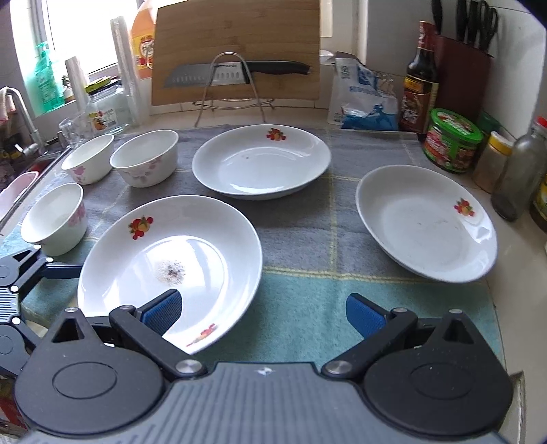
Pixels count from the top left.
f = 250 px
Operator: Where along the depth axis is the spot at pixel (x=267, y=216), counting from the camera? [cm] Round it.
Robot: 29
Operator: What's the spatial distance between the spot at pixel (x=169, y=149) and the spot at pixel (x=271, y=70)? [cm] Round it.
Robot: 25
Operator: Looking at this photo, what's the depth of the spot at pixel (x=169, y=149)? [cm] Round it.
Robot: 31
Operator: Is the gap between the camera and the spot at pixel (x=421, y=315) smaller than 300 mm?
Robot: Yes.
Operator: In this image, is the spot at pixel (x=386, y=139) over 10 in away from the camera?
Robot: Yes.
